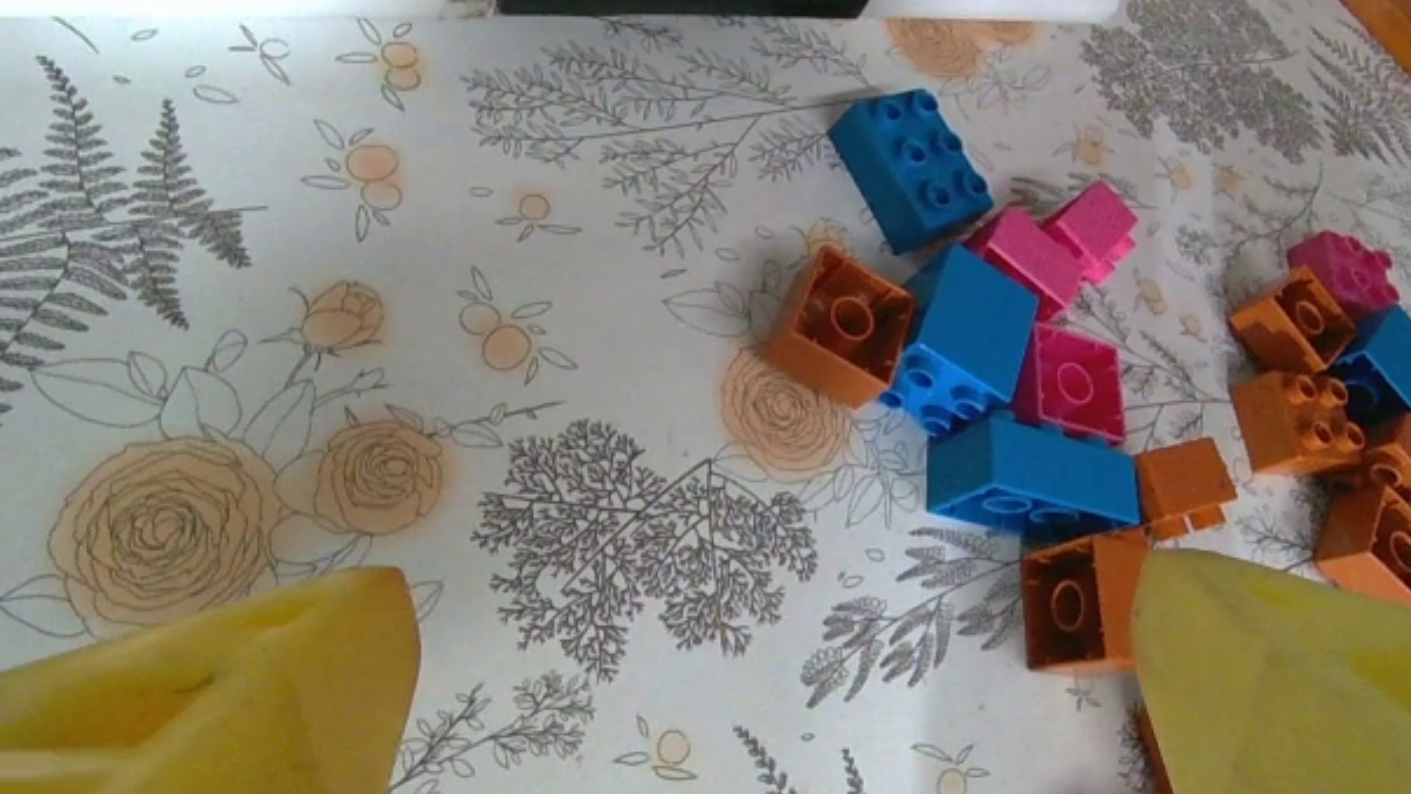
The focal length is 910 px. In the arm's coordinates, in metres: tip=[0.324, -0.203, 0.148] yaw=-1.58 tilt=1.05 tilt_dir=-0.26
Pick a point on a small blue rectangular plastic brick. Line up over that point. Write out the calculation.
Small blue rectangular plastic brick: pixel (918, 181)
Where the gripper would land: (536, 720)
Offset right in the picture ≈ 0.097 m
Offset up in the picture ≈ 0.154 m
Picture right, in the arm's axes = (cos(yaw), sin(yaw)) = (cos(-1.58), sin(-1.58)) = (-0.009, -1.000)
Picture up, in the arm's axes = (-sin(yaw), cos(yaw)) = (1.000, -0.009)
Move = offset right × picture right + offset up × picture up = 0.097 × (-0.009, -1.000) + 0.154 × (1.000, -0.009) = (0.153, -0.098) m
Target = tip + move = (0.324, -0.203) + (0.153, -0.098) = (0.477, -0.301) m
Distance to move = √(0.153² + (-0.098)²) = 0.182 m
Lined up before the move (within 0.02 m)? 0.182 ≥ 0.02, so no
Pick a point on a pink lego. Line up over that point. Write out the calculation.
Pink lego: pixel (1353, 270)
Where the gripper would land: (536, 720)
Offset right in the picture ≈ 0.292 m
Offset up in the picture ≈ 0.164 m
Picture right, in the arm's axes = (cos(yaw), sin(yaw)) = (cos(-1.58), sin(-1.58)) = (-0.009, -1.000)
Picture up, in the arm's axes = (-sin(yaw), cos(yaw)) = (1.000, -0.009)
Move = offset right × picture right + offset up × picture up = 0.292 × (-0.009, -1.000) + 0.164 × (1.000, -0.009) = (0.161, -0.293) m
Target = tip + move = (0.324, -0.203) + (0.161, -0.293) = (0.485, -0.496) m
Distance to move = √(0.161² + (-0.293)²) = 0.334 m
Lined up before the move (within 0.02 m)? 0.334 ≥ 0.02, so no
